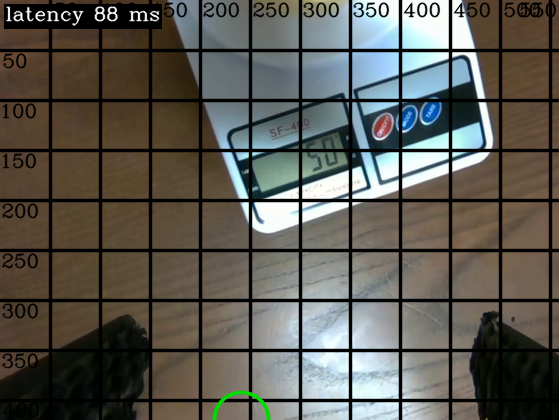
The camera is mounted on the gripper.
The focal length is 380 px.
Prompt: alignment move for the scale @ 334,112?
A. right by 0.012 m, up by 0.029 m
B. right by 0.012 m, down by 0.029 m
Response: A.

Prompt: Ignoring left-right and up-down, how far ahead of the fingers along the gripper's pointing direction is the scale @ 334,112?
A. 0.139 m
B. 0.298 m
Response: A.

